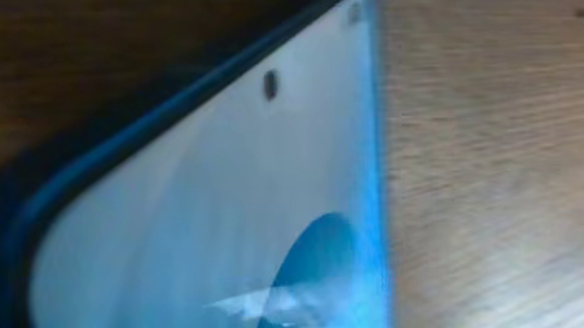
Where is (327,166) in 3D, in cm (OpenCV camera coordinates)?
(0.6, 0.1, 9.4)

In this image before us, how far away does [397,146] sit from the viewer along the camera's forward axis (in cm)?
11.8

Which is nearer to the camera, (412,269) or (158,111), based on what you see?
(158,111)

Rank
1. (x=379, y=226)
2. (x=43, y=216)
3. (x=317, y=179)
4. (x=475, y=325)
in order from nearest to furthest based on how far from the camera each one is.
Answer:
(x=43, y=216), (x=317, y=179), (x=379, y=226), (x=475, y=325)

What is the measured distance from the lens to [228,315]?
84mm

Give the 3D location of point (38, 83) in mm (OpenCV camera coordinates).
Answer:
(-34, -11, 77)

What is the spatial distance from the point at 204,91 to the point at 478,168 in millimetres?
85

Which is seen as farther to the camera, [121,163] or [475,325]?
[475,325]

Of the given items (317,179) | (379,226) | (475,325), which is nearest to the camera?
(317,179)

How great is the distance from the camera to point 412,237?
0.13 meters

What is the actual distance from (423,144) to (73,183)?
0.258 ft

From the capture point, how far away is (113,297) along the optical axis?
0.07m

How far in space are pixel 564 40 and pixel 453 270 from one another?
69mm

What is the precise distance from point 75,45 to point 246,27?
26 millimetres

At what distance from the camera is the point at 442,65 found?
116 millimetres

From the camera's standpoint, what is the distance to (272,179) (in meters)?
0.09

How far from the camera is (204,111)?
75mm

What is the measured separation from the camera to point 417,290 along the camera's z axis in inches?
5.60

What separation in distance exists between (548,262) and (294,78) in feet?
0.45

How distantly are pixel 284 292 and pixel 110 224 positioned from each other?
0.115 ft

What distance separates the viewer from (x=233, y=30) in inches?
3.50

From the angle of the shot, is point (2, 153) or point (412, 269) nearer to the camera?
point (2, 153)

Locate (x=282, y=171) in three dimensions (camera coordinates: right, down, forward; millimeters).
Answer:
(-1, 1, 86)
